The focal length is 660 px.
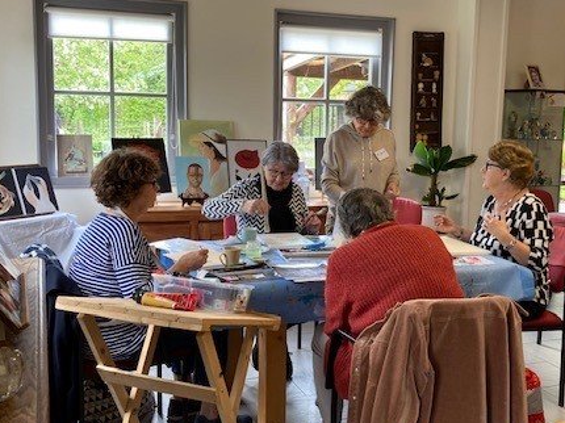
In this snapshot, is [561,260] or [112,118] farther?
[112,118]

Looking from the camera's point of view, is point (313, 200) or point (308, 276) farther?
point (313, 200)

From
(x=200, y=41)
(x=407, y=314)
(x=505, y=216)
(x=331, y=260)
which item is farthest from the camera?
(x=200, y=41)

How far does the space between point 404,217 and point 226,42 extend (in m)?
2.29

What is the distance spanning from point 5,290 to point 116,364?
107 cm

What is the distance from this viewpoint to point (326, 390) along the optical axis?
2572mm

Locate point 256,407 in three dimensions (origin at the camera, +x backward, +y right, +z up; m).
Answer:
(-3.11, -0.12, -0.92)

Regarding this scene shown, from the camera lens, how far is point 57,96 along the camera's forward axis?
5068 millimetres

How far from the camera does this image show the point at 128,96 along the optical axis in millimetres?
5245

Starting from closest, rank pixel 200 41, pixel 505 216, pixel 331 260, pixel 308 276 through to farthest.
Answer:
pixel 331 260
pixel 308 276
pixel 505 216
pixel 200 41

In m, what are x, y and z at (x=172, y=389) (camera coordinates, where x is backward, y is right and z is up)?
(-2.09, -0.34, -0.55)

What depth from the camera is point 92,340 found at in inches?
85.8

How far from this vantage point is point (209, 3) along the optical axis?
5.21 m

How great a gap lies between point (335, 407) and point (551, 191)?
15.5 ft

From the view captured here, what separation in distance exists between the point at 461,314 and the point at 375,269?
1.03 feet

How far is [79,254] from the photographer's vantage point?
8.31ft

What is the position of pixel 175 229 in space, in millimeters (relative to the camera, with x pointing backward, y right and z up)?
(-4913, -784, -130)

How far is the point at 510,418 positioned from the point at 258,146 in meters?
3.65

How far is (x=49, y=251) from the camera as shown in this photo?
2.78 meters

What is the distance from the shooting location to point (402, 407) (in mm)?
1845

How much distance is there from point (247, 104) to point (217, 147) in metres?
0.46

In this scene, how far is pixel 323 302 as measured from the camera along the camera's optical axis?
2538mm

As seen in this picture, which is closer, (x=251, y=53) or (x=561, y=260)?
(x=561, y=260)
